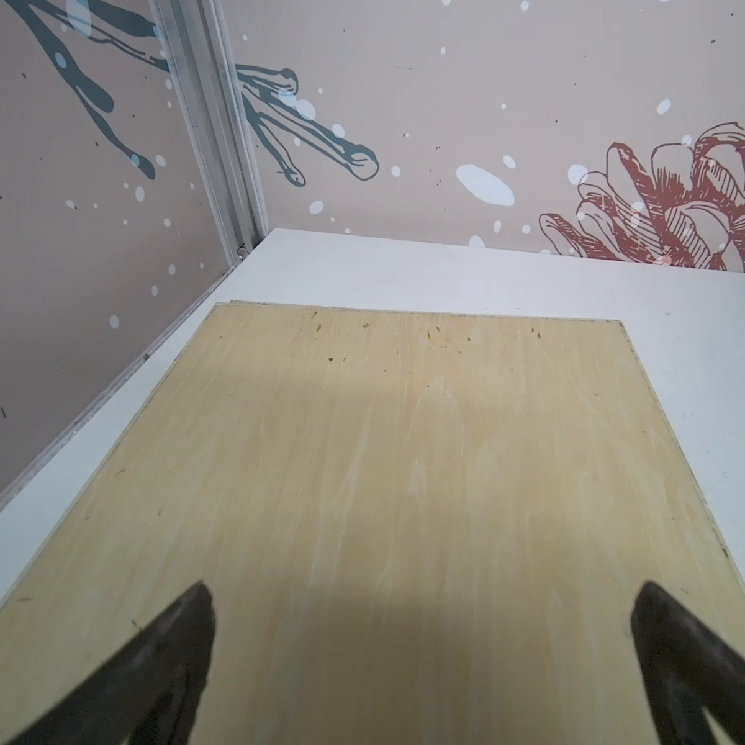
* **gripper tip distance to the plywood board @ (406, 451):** 129 millimetres
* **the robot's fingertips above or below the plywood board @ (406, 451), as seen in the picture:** below
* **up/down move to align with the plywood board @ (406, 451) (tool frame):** 52 millimetres down
